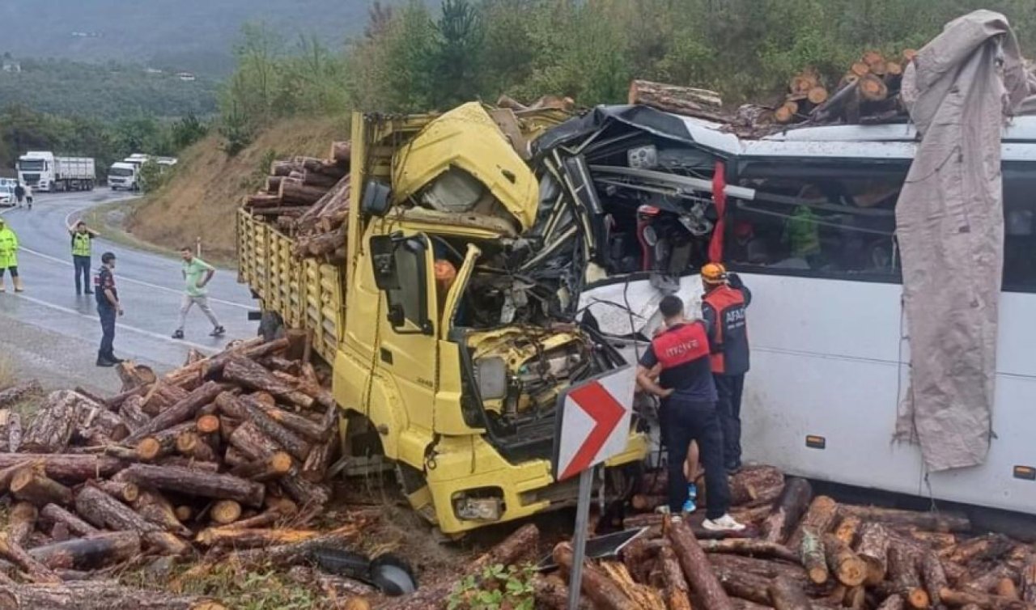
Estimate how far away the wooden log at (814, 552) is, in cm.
599.2
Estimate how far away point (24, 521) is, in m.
7.734
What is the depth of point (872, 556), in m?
6.125
